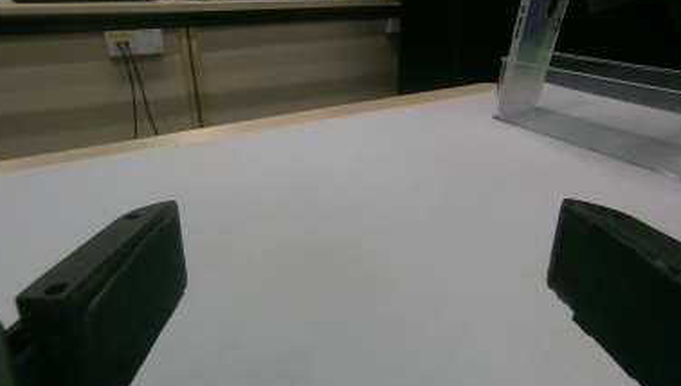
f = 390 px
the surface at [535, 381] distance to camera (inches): 7.0
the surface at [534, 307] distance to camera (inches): 8.5
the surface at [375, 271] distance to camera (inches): 9.4
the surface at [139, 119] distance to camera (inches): 52.9
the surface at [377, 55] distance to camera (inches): 73.1
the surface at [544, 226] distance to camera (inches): 11.3
